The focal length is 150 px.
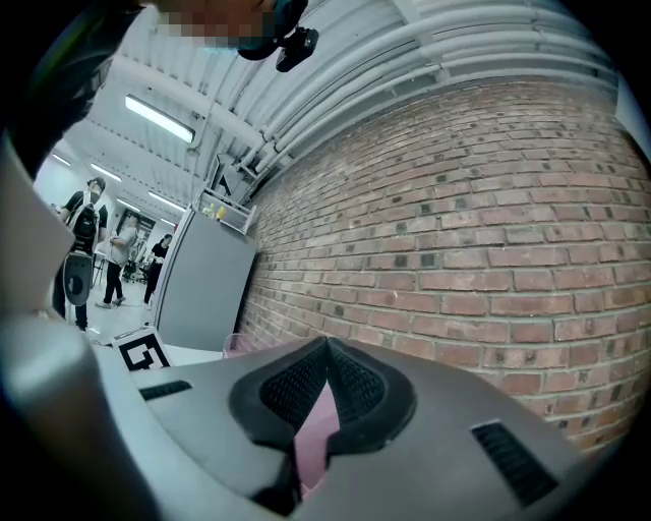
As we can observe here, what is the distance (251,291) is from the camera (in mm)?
1060

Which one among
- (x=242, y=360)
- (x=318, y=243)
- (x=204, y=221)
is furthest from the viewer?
(x=204, y=221)

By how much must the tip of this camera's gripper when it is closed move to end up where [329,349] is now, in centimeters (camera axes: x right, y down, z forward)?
(0.8, 1.0, -0.9)

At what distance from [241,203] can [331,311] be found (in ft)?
8.97

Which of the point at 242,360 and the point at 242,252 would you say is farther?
the point at 242,252

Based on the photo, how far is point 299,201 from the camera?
3.411 ft

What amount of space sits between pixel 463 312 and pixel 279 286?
2.635 ft

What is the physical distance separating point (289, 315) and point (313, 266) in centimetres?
26.0

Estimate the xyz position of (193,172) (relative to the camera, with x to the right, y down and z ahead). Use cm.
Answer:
(-271.5, -175.8, 228.9)

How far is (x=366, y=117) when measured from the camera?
3.051 ft

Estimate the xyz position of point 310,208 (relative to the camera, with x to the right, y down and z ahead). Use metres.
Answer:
(-0.100, -0.308, 0.903)

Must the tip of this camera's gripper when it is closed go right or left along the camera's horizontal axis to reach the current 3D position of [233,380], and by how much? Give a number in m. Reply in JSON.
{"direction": "left", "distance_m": 0.033}

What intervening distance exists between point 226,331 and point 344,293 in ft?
2.98

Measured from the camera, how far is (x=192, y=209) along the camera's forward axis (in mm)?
744

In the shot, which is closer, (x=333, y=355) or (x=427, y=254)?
(x=333, y=355)

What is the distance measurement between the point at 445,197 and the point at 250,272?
132.0cm

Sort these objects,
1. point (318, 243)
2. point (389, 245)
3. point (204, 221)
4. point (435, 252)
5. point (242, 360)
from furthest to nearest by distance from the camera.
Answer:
point (204, 221) → point (318, 243) → point (389, 245) → point (435, 252) → point (242, 360)

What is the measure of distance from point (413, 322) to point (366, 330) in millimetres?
139

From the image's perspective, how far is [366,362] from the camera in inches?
2.77

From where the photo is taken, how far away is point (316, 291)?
24.50 inches

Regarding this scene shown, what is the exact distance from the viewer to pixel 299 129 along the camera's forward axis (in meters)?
1.09

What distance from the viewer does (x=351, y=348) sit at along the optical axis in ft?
0.29

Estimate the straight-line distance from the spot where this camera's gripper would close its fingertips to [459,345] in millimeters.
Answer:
378

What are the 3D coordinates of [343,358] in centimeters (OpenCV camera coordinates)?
(1.0, 6.1, 8.3)

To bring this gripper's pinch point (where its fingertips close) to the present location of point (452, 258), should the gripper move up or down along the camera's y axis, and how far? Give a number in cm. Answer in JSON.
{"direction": "up", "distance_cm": 5.3}

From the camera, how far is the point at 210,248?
0.83 meters
